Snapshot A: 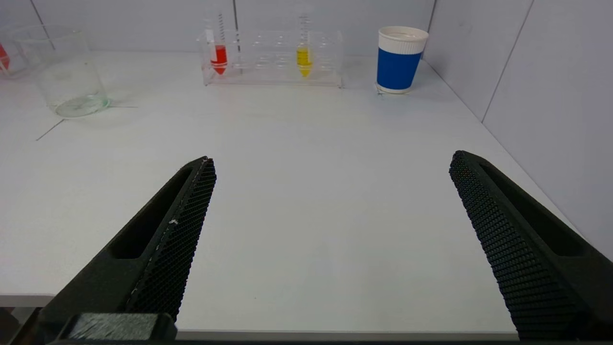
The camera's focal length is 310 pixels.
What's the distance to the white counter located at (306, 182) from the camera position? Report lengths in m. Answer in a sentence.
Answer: Seen from the camera, the white counter located at (306, 182) lies at a depth of 0.337 m.
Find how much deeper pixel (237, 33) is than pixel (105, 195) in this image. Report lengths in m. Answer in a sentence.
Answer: Pixel (237, 33) is farther from the camera than pixel (105, 195) by 0.329 m.
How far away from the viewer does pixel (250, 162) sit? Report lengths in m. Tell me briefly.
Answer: Pixel (250, 162) has a depth from the camera of 0.364 m.
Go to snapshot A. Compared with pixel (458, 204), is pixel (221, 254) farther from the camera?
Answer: No.
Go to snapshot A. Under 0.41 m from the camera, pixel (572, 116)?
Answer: Yes.
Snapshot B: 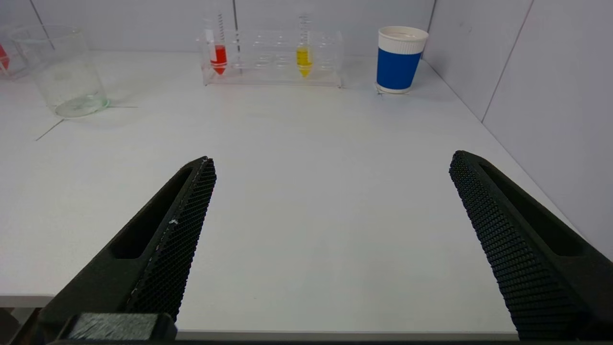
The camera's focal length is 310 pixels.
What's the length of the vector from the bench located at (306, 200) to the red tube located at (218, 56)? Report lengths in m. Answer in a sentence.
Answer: The actual distance between the bench located at (306, 200) and the red tube located at (218, 56) is close to 0.337 m.
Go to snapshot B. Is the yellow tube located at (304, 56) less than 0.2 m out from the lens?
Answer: No.
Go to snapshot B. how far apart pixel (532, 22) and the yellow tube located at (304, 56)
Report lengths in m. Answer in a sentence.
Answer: The estimated distance from the yellow tube located at (304, 56) to pixel (532, 22) is 0.311 m.
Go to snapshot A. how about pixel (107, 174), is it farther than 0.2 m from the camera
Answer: Yes.
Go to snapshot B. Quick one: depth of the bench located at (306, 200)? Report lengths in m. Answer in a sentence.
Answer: In camera coordinates, the bench located at (306, 200) has a depth of 0.314 m.
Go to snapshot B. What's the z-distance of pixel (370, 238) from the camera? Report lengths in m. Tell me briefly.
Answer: The picture puts pixel (370, 238) at a depth of 0.278 m.
